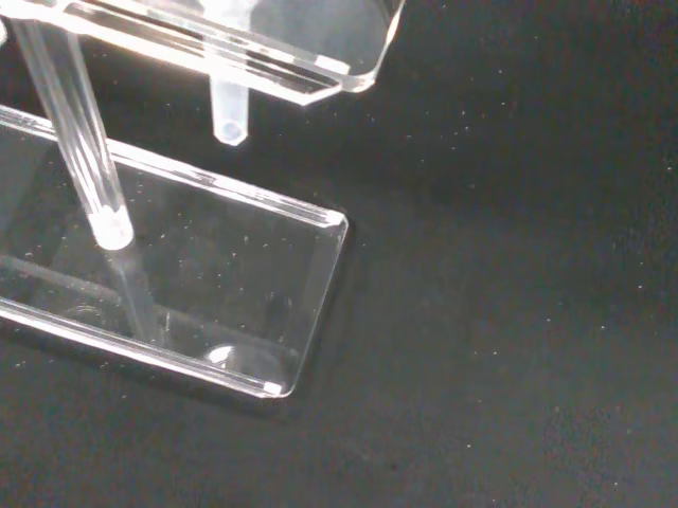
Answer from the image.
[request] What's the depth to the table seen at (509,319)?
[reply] 31.4 centimetres
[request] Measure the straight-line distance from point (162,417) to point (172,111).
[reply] 16.2 centimetres
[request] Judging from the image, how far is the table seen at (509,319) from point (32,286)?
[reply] 21.8 centimetres
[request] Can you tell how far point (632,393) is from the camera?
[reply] 30.5 centimetres
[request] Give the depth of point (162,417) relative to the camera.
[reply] 26.8 centimetres
